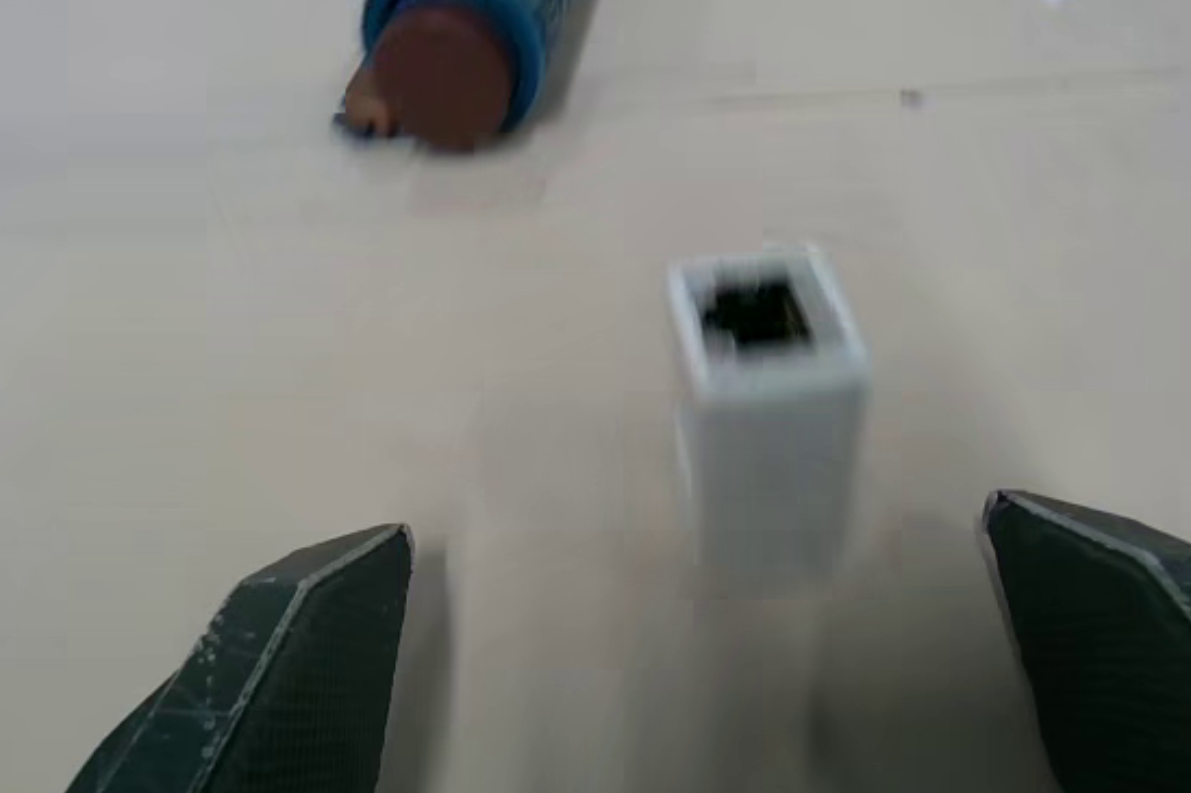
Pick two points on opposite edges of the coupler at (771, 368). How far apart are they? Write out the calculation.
Physical size ≈ 3.8 cm
Edges: (763, 250), (786, 580)
Size in pixels = √((786 − 763)² + (580 − 250)²) = 331 px
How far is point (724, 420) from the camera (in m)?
0.085
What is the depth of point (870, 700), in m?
0.094
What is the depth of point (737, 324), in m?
0.094
